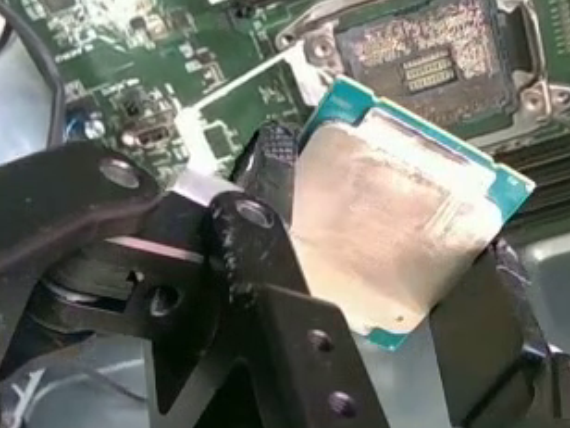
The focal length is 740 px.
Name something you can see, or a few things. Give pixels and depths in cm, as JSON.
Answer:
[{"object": "cpu", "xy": [389, 217], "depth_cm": 14.4}]

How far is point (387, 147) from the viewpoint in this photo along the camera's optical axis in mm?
136

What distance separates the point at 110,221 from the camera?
9.8 cm

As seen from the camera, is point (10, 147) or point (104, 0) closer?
point (104, 0)

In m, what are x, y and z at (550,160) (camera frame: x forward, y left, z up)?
(0.297, -0.109, 0.022)

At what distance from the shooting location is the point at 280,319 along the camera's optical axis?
0.283 feet

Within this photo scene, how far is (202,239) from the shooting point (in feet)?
0.367

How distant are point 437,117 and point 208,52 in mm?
92

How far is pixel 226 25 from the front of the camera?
0.921 feet

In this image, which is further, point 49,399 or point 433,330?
point 49,399

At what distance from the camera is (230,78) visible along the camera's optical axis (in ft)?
0.959

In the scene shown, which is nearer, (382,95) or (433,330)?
(433,330)

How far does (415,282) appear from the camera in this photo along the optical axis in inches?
5.96

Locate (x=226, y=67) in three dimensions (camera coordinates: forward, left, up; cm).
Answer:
(29.0, 2.2, 5.6)

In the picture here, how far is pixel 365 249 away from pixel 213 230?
48 mm

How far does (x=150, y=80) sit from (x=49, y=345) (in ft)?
0.687

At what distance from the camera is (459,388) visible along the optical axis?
0.133 meters

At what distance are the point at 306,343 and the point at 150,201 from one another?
1.36 inches
